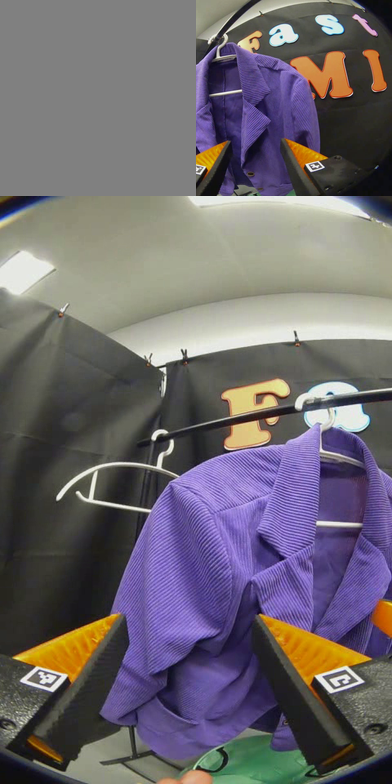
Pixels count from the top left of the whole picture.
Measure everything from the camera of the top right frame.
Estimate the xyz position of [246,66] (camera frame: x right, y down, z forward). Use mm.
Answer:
(-94, -76, 189)

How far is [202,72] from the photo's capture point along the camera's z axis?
0.16 metres

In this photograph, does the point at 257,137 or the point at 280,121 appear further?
the point at 280,121

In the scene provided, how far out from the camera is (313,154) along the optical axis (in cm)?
10.2

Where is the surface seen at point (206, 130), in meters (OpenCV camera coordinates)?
(-0.170, 0.080, 0.147)

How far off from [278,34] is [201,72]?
0.79 meters

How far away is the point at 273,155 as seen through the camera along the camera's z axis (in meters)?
0.22

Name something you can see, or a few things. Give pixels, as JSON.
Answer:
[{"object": "white hanger", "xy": [219, 58]}]

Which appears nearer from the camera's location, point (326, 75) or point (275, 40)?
point (326, 75)

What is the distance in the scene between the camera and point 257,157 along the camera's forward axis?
221 mm

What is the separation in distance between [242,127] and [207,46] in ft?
4.59

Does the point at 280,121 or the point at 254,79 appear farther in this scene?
the point at 280,121

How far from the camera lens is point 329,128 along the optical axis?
2.089 feet

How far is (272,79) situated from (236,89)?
99mm

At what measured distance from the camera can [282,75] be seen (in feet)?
0.74

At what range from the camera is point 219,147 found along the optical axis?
91 mm

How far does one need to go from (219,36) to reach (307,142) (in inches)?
14.24

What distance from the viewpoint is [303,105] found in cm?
19.8
